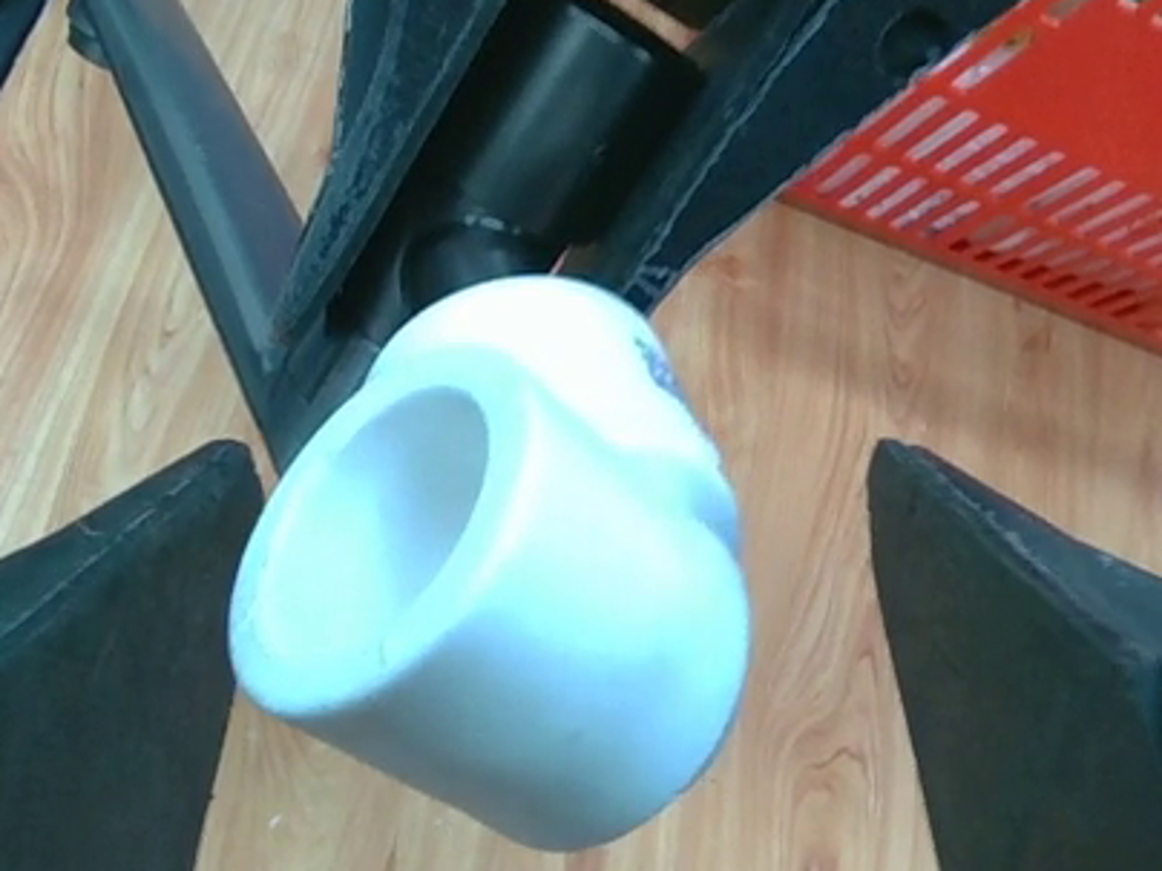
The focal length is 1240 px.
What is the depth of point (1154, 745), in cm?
8.2
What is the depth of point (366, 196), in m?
0.15
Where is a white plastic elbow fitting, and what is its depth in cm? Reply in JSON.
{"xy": [490, 602], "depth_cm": 10.2}
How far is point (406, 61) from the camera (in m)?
0.15
